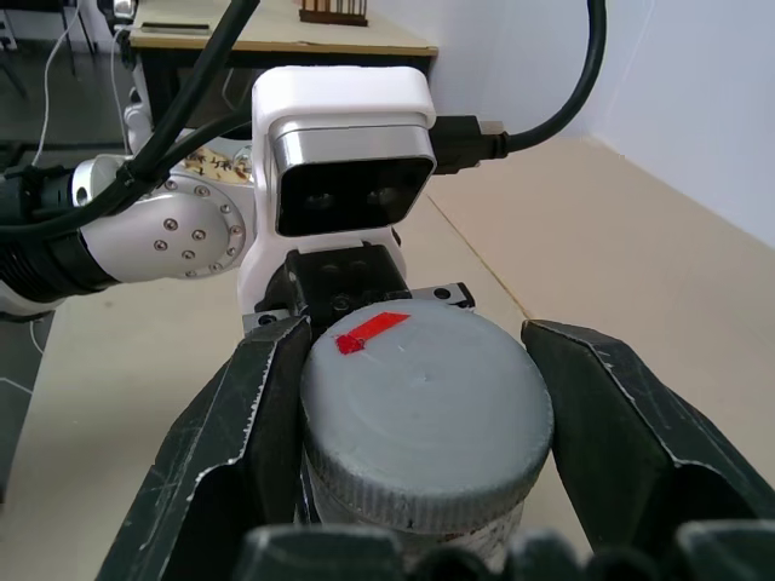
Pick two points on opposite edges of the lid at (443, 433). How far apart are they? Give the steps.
True span ≈ 4.3 cm
Endpoints: (301, 380), (540, 470)
Span in the image = sqrt((540 - 301)^2 + (470 - 380)^2) = 255 px
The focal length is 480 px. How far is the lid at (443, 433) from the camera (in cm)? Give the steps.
Distance from the camera = focal length * true span / span in the image = 480 * 4.3 / 255 = 8.1 cm
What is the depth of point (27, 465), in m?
0.286
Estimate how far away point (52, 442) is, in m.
0.299
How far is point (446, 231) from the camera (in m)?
0.542
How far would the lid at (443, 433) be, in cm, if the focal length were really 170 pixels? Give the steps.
Distance from the camera = focal length * true span / span in the image = 170 * 4.3 / 255 = 2.9 cm
